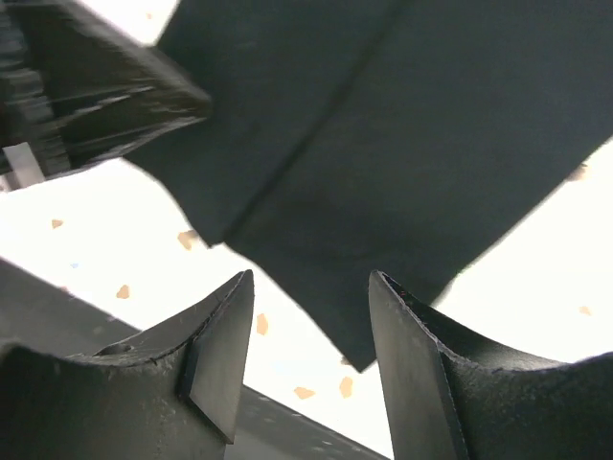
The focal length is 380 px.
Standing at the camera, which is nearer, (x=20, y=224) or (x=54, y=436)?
(x=54, y=436)

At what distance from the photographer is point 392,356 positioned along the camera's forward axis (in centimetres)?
10.7

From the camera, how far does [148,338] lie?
8.1 centimetres

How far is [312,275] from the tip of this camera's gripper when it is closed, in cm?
8.9

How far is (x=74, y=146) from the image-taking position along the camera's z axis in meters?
0.155

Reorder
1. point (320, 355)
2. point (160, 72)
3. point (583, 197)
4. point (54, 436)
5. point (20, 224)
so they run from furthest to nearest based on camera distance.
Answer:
point (20, 224)
point (320, 355)
point (583, 197)
point (160, 72)
point (54, 436)

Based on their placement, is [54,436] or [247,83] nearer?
[54,436]

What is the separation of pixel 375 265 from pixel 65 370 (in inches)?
7.70

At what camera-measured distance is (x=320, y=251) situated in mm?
233

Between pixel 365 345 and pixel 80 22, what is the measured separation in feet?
0.704

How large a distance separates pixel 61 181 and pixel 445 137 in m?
0.268

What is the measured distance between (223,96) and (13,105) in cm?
12.1

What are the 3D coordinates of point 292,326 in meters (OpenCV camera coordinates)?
(-0.014, 0.060, 0.252)

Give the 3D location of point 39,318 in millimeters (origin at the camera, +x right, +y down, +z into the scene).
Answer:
(-223, 67, 302)

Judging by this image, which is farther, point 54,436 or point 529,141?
point 529,141

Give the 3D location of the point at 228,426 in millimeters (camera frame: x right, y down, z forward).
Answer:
(-24, 54, 105)

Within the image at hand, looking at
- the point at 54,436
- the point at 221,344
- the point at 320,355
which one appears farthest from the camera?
the point at 320,355

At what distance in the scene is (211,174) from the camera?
0.791ft

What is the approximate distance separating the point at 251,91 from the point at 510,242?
17.4cm

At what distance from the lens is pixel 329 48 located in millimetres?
211

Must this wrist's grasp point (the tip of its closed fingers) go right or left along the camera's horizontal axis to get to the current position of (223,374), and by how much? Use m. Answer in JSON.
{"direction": "left", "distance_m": 0.022}

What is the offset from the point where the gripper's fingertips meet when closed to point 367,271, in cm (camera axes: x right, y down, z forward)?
(3.3, 0.4, 7.9)

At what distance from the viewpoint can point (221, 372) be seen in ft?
0.321

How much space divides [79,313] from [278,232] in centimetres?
18.2

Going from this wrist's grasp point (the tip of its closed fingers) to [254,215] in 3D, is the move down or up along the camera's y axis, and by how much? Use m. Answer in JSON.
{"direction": "up", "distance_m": 0.031}

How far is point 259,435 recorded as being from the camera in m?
0.272

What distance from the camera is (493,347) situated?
76 millimetres
